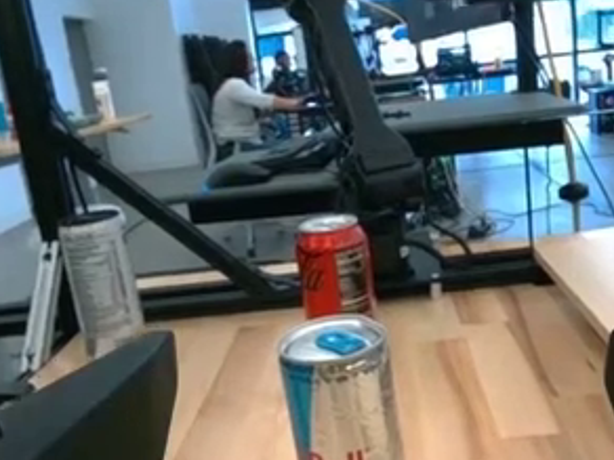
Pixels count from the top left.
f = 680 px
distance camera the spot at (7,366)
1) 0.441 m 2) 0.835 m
2
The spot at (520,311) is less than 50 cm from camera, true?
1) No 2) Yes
1
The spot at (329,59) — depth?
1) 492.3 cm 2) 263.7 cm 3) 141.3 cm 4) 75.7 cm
4
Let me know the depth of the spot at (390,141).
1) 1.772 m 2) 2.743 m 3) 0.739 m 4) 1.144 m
3
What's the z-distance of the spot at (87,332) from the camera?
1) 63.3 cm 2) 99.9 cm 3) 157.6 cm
1
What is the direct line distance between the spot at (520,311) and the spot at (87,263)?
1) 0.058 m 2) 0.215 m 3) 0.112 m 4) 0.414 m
4
